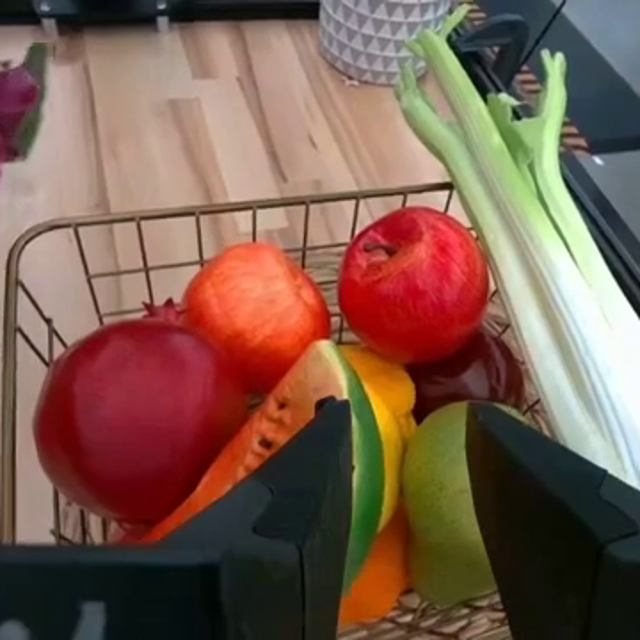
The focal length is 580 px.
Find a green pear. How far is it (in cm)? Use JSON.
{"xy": [450, 571], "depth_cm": 23.3}
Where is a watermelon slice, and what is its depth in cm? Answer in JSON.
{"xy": [320, 379], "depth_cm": 20.0}
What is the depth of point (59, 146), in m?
0.48
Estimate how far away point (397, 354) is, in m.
0.30
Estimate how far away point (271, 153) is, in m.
0.52
